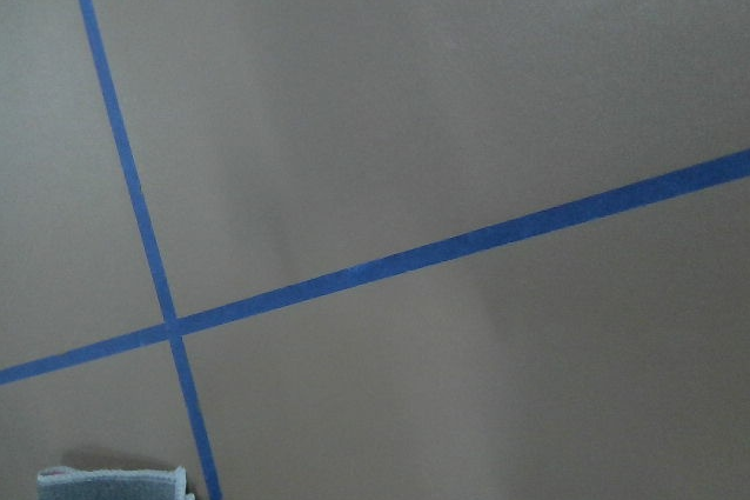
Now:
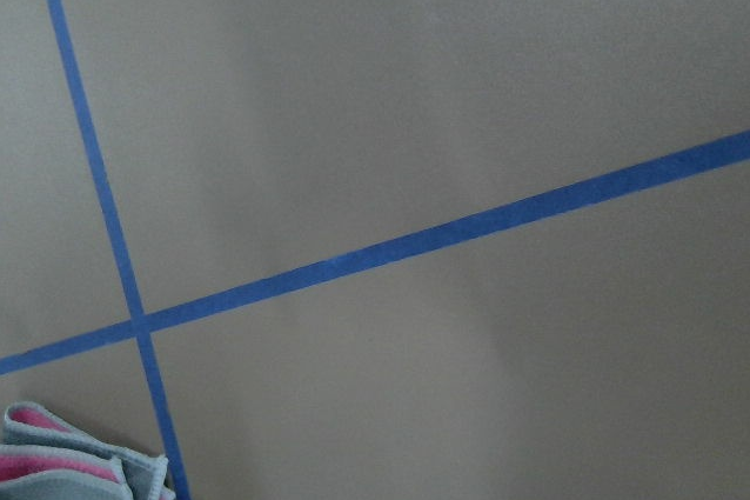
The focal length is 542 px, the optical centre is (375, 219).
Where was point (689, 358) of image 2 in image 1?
[689, 362]
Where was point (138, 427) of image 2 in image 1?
[170, 424]
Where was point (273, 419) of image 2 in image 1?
[298, 417]
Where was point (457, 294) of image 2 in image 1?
[472, 301]
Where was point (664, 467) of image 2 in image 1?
[666, 465]
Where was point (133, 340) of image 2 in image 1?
[166, 343]
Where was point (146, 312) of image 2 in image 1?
[178, 316]
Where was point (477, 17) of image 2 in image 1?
[490, 42]
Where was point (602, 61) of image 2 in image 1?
[608, 85]
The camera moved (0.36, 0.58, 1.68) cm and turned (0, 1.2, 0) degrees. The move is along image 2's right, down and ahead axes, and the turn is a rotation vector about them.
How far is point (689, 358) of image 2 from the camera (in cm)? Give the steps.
Same point in image 1: (689, 362)
Lens distortion: small
Without the rotation = (689, 362) rotated by (0, -1.2, 0) degrees = (674, 360)
Shift in x = 674 − 689 = -15 px
Pixels from centre = 674 − 375 = 299 px
Depth = (focal length × move right − pixels from centre × move ahead) / shift = (542 × 0.36 − 299 × 1.68) / (-15) = (195.12 − 502.32) / (-15) = -307.2 / (-15) = 20.5 cm
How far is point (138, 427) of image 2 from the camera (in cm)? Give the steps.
Same point in image 1: (170, 424)
Lens distortion: small
Without the rotation = (170, 424) rotated by (0, -1.2, 0) degrees = (157, 426)
Shift in x = 157 − 138 = 19 px
Pixels from centre = 157 − 375 = -218 px
Depth = (focal length × move right − pixels from centre × move ahead) / shift = (542 × 0.36 − (-218) × 1.68) / 19 = (195.12 − (-366.24)) / 19 = 561.36 / 19 = 29.5 cm
